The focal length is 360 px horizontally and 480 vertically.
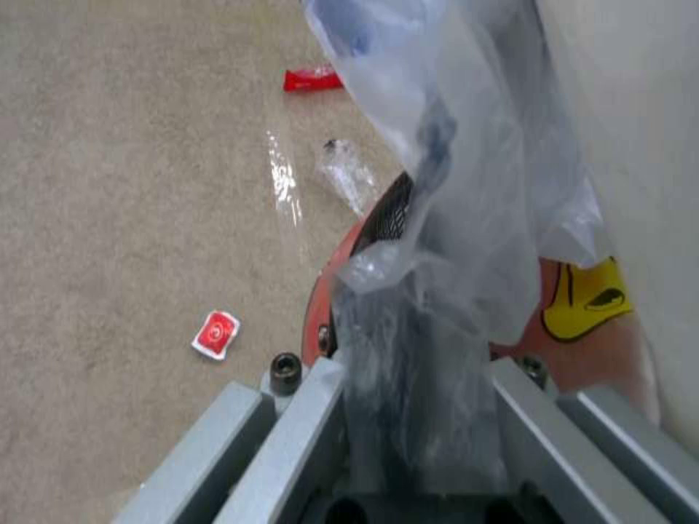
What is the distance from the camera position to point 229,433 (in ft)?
0.245

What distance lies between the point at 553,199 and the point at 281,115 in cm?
61.1

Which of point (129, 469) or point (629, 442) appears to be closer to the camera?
point (629, 442)

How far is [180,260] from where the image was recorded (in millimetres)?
516

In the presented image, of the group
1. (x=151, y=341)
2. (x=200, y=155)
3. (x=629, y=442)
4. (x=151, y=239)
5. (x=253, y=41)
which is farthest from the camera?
(x=253, y=41)

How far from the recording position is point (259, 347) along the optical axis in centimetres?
49.7

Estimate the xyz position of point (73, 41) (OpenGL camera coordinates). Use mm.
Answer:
(-477, 288, -612)

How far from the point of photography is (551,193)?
11.7cm

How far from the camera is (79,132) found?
0.552 metres

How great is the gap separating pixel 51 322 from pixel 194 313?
6.59 inches

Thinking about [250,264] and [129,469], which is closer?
[129,469]

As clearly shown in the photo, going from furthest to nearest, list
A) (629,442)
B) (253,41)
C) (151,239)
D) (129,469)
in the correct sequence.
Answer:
(253,41), (151,239), (129,469), (629,442)

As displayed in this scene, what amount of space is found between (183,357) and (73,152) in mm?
305

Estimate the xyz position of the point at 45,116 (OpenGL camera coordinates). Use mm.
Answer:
(-470, 169, -547)

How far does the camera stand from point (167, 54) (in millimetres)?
653

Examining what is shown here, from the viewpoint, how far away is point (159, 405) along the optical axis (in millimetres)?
441

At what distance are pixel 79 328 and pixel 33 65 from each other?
0.368 m

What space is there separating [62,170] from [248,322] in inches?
12.86

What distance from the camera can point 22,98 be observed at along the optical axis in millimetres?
549

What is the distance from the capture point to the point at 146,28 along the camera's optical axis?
663 mm

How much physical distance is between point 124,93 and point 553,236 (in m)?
0.687

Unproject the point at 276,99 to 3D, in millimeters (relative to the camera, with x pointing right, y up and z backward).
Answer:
(-139, 232, -676)

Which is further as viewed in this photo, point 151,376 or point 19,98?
point 19,98
